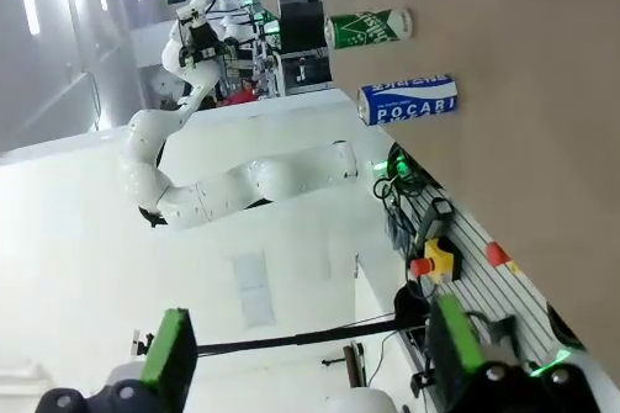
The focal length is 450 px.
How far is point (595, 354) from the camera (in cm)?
32.9
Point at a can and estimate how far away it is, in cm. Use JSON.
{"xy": [418, 98], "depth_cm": 54.0}
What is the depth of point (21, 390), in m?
2.450
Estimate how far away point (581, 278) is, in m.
0.349
